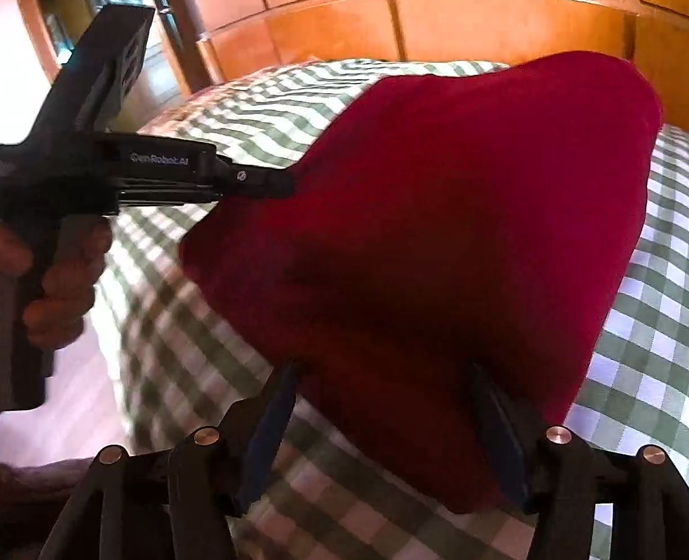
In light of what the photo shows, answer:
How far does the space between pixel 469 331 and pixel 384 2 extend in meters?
0.635

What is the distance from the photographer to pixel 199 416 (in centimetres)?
15.2

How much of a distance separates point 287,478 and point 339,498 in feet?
0.075

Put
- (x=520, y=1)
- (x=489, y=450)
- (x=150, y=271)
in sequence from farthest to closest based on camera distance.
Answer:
(x=520, y=1), (x=150, y=271), (x=489, y=450)

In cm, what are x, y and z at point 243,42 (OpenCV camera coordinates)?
(-31.7, -69.0, 82.5)

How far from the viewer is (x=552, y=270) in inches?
4.16

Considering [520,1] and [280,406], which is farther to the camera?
[520,1]

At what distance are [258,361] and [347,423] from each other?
2.20 inches

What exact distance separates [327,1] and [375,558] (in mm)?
812

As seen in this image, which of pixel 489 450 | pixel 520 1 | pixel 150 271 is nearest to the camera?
pixel 489 450

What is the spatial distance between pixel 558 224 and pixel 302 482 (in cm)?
13.9

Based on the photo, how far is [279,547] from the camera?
10.6 centimetres

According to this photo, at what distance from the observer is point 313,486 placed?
0.118 meters

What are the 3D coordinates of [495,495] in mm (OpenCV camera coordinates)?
(49, 74, 95)

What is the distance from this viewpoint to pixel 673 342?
10.3 cm

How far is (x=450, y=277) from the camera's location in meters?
0.119

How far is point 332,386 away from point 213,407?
0.065m

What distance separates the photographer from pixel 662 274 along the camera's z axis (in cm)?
12.5

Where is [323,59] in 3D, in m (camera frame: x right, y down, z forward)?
(-0.061, -0.505, 0.690)

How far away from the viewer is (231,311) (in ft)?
0.588

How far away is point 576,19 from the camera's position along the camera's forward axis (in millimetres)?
294

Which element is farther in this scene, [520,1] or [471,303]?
[520,1]
